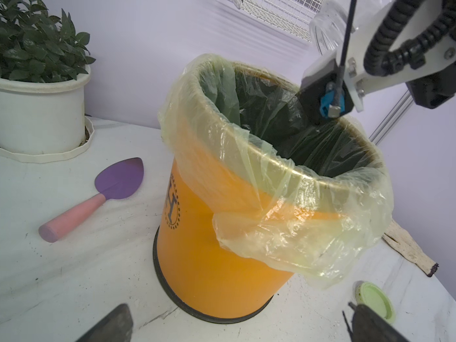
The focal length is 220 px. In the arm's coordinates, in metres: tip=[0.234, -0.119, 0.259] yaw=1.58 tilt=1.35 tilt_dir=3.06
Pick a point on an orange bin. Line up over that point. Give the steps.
Orange bin: pixel (208, 247)
Going straight down, the gripper lands: below the picture
Offset right in the picture: about -0.003 m
Offset up in the picture: about 0.101 m
Picture right, in the arm's axes = (cos(yaw), sin(yaw)) = (cos(1.58), sin(1.58)) = (-0.009, 1.000)
Picture up, in the arm's axes = (-sin(yaw), cos(yaw)) = (-1.000, -0.009)
Move = offset right * picture right + offset up * picture up = -0.003 * (-0.009, 1.000) + 0.101 * (-1.000, -0.009) = (-0.101, -0.004) m
Target = tip + move = (0.234, -0.119) + (-0.101, -0.004) = (0.133, -0.123) m
Distance to move = sqrt((-0.101)^2 + (-0.004)^2) = 0.101 m
Lined up before the move (within 0.02 m)? 0.101 >= 0.02, so no
